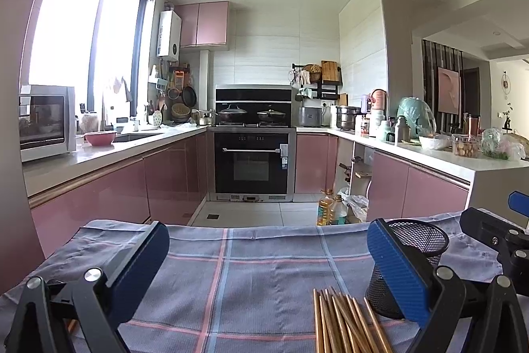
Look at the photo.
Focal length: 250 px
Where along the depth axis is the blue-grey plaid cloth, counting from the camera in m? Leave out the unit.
0.20
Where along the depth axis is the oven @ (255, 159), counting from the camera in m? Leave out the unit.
2.51
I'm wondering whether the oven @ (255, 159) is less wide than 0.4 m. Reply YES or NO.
NO
